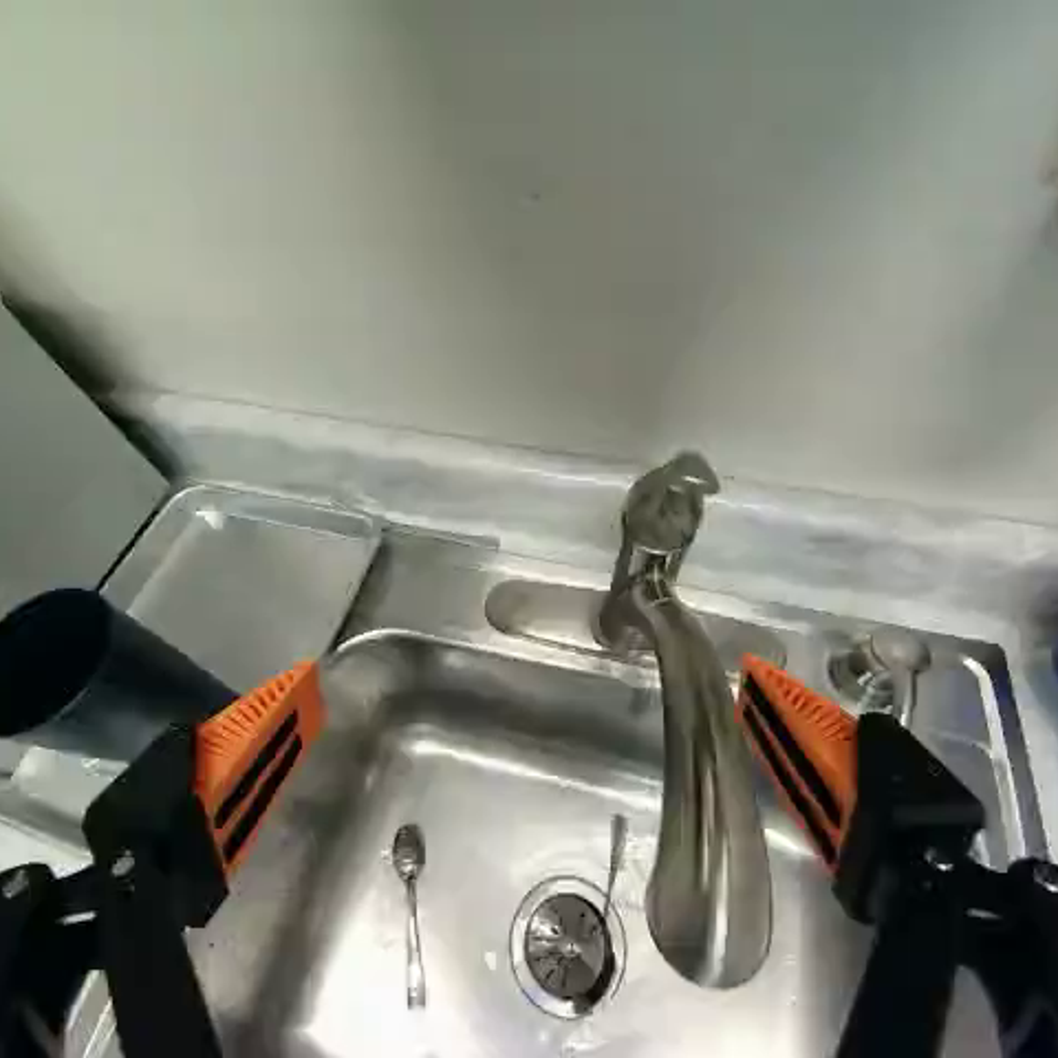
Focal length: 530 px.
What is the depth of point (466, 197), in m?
0.300
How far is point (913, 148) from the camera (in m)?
0.235
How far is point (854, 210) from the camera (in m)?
0.261
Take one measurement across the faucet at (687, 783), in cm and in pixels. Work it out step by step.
Physical size ≈ 23.9 cm
Edges: (646, 475), (714, 986)
Apparent size = √((714 − 646)² + (986 − 475)²) = 516 px
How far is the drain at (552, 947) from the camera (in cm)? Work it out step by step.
Physical size ≈ 11.1 cm
Edges: (512, 947), (624, 947)
Apparent size = 624 − 512 = 112 px
Depth = focal length × physical size ÷ apparent size = 530 × 11.1 ÷ 112 = 52.5 cm
